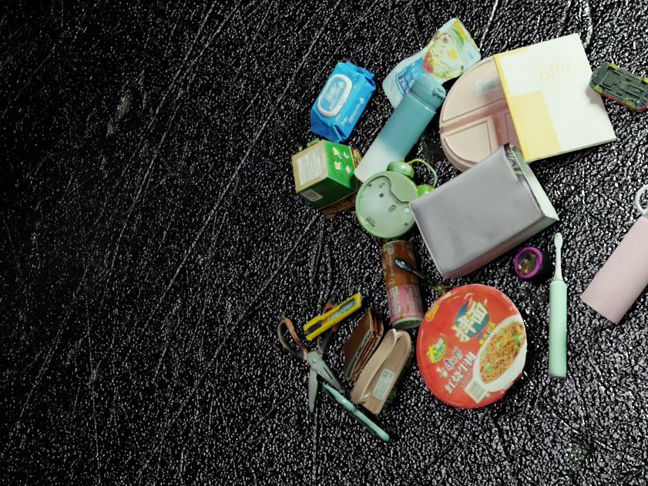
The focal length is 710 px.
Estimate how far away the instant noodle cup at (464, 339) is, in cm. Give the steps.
Endpoints: (471, 284), (471, 408)
Physical size ~ 19.4 cm
Apparent size = 408 - 284 = 124 px
Distance = focal length * physical size / apparent size = 710 * 19.4 / 124 = 111.1 cm
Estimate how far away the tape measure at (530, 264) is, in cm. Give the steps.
Endpoints: (512, 265), (552, 265)
Physical size ~ 6.3 cm
Apparent size = 552 - 512 = 40 px
Distance = focal length * physical size / apparent size = 710 * 6.3 / 40 = 111.8 cm
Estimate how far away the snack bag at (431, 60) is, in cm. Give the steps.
Endpoints: (388, 99), (470, 34)
Physical size ~ 19.1 cm
Apparent size = sqrt((470 - 388)**2 + (99 - 34)**2) = 105 px
Distance = focal length * physical size / apparent size = 710 * 19.1 / 105 = 129.2 cm
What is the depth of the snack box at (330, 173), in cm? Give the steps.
Endpoints: (325, 140), (325, 216)
Physical size ~ 14.4 cm
Apparent size = 216 - 140 = 76 px
Distance = focal length * physical size / apparent size = 710 * 14.4 / 76 = 134.5 cm
